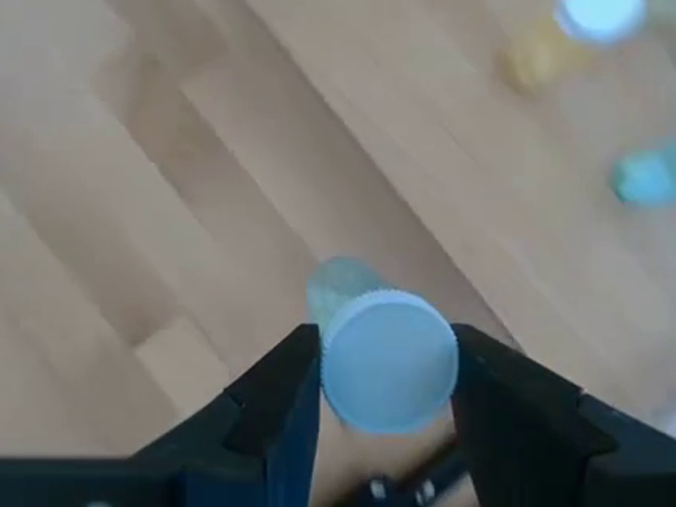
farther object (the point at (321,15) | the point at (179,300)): the point at (179,300)
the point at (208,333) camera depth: 0.355 m
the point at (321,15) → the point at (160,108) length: 0.181 m
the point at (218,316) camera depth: 0.356 m
